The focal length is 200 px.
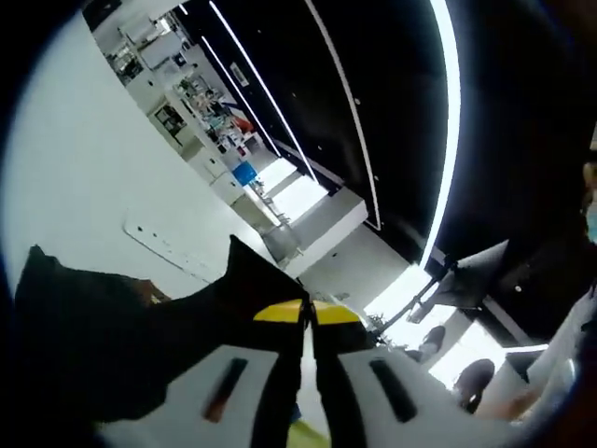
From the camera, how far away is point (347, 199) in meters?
4.781

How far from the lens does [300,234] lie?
4732mm

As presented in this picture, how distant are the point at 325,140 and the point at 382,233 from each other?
2.913 metres

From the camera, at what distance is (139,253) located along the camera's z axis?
0.740 feet

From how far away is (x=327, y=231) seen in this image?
4.529 m

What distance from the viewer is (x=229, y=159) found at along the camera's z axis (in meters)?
2.697

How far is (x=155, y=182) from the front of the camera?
0.404 m

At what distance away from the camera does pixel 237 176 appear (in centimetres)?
255.5

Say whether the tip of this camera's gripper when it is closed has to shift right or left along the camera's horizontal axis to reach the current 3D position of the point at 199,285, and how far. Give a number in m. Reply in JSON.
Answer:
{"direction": "left", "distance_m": 0.208}

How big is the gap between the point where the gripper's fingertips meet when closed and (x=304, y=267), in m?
4.823

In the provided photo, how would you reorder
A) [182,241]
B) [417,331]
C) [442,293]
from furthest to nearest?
[417,331]
[442,293]
[182,241]

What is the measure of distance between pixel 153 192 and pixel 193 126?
221.7 centimetres

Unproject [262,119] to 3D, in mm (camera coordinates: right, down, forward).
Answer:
(-1456, -3305, 5907)

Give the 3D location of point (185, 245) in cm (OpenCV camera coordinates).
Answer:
(-27.1, 6.1, 37.9)

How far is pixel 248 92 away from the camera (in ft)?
17.297

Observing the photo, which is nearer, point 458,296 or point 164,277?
point 164,277

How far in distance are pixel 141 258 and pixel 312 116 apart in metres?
4.307

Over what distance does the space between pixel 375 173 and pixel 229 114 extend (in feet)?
15.621

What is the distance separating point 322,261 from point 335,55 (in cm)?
475.2

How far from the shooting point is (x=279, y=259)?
2.811 metres

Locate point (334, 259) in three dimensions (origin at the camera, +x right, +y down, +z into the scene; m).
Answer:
(0.770, 1.120, 5.225)

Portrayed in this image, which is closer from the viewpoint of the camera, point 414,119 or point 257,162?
point 414,119

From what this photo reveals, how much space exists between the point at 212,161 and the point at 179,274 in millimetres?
2089

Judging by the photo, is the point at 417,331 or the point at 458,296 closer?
the point at 458,296

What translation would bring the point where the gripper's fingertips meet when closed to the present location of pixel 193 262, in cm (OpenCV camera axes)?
(-24.1, 4.5, 24.5)

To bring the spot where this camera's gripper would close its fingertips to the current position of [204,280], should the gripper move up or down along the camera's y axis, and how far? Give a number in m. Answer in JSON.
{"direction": "down", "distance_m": 0.081}

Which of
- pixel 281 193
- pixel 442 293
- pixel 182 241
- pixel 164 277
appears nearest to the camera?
pixel 164 277
